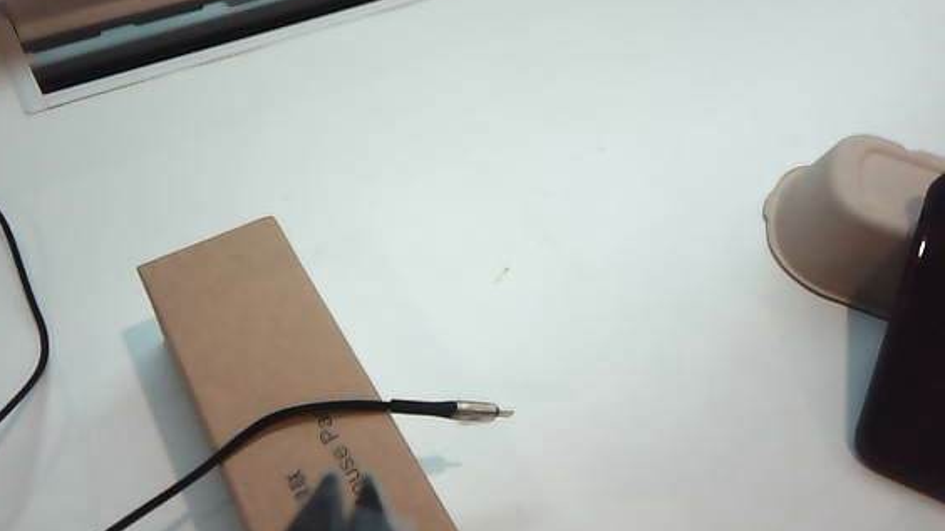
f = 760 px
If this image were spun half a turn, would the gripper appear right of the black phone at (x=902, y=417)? Yes.
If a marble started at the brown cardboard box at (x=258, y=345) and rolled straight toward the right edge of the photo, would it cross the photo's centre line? Yes.
